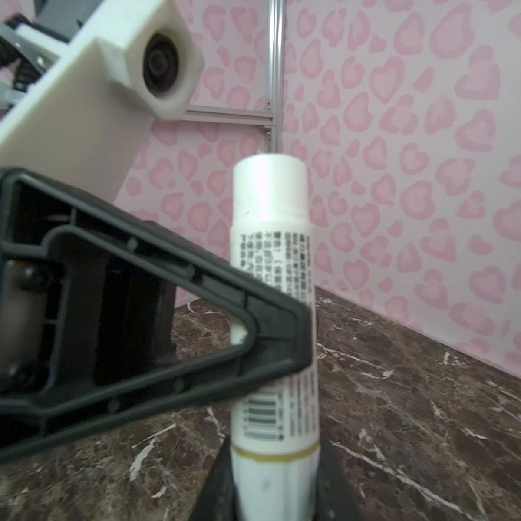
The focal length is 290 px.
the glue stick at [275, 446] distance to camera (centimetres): 7.1
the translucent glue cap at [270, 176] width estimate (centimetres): 2.2
